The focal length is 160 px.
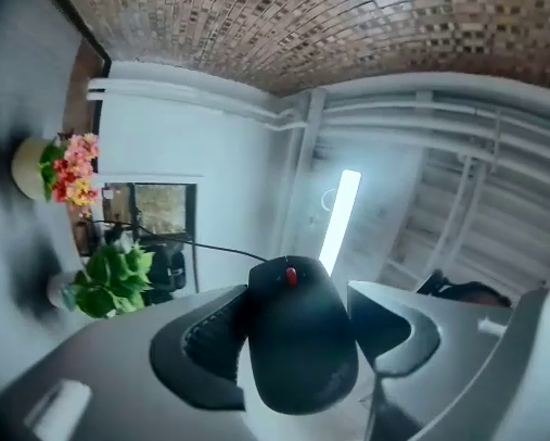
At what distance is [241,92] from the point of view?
1.773 metres

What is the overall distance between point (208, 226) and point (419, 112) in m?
2.783

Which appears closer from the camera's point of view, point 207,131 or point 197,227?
point 207,131

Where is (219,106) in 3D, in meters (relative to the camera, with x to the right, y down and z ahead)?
(-0.663, -1.270, 1.602)

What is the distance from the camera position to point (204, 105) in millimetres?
1503

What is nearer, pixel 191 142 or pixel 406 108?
pixel 406 108

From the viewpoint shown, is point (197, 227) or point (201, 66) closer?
point (201, 66)

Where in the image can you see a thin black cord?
(199, 246)

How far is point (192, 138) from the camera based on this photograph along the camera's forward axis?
1.735m

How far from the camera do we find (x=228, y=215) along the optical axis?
2.430 metres

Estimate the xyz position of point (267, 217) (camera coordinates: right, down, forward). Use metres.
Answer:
(-0.129, -0.045, 2.769)

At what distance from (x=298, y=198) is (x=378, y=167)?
1.059 meters

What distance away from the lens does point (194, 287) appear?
2716mm

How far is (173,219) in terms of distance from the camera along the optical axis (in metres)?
2.234

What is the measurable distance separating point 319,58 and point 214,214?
86.69 inches

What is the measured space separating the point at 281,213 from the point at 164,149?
1.687 meters

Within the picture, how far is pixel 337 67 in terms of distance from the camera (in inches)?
39.39

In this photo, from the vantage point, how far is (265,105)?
1.992m
